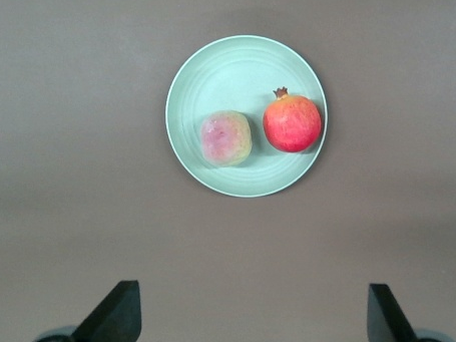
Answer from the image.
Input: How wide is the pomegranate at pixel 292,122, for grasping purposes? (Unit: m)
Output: Approximately 0.080 m.
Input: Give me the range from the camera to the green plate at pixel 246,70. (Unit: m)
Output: Approximately 0.552 m.
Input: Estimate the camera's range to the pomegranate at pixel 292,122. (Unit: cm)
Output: Approximately 49.2 cm.
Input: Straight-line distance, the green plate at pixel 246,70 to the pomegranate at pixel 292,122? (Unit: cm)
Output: Approximately 11.8 cm.
